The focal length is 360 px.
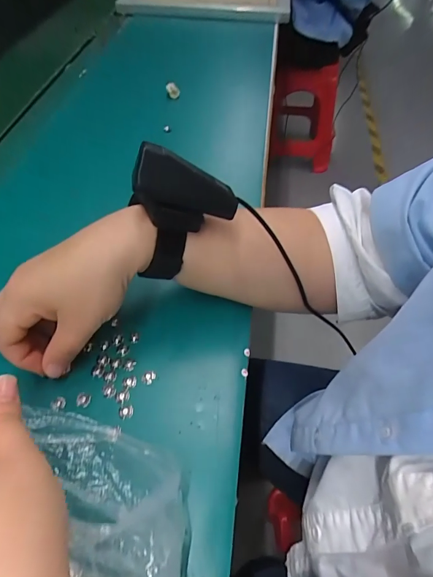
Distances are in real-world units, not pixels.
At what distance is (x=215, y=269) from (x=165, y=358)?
0.279 feet

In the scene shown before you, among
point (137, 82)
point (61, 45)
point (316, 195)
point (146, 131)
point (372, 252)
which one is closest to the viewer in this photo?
point (372, 252)

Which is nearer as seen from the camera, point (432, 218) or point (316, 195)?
point (432, 218)

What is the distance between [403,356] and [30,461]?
0.21m

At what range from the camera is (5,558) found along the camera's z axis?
0.420ft

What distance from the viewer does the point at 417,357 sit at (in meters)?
0.21

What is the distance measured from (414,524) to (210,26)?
94.5cm

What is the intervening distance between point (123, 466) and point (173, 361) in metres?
0.08

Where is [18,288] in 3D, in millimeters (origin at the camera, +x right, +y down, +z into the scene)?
(-132, 0, 239)

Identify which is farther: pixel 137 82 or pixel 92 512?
pixel 137 82

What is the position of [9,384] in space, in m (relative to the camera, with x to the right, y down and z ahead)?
(-0.111, 0.052, 0.192)

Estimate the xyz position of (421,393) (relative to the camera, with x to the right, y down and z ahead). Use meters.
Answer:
(0.116, 0.060, 0.203)

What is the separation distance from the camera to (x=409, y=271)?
27.3cm

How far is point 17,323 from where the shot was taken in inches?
9.46

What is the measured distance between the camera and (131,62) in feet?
2.89

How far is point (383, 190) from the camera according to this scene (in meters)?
0.30

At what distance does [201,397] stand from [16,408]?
0.13m

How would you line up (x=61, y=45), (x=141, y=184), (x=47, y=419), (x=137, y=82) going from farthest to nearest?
1. (x=137, y=82)
2. (x=61, y=45)
3. (x=47, y=419)
4. (x=141, y=184)

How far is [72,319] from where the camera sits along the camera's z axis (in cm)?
24.8

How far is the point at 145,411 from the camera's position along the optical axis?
0.868 feet

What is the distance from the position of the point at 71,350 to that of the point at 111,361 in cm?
3.9

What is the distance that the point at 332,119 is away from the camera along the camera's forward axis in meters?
1.47
